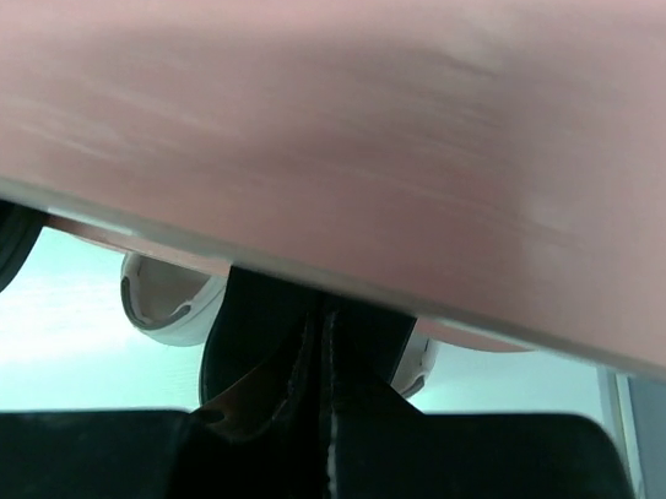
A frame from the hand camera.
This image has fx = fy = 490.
Input: the depth at point (x=218, y=399)? Use cm.
Output: 8.2
Input: In this picture, how far from the camera is point (x=10, y=229)? Use cm.
Output: 16.5
Input: Could you estimate how far point (x=63, y=348) is from the camera? Use cm.
Output: 36.8
Input: Given point (x=65, y=305) and point (x=483, y=483), return the one farther from the camera.
Output: point (x=65, y=305)
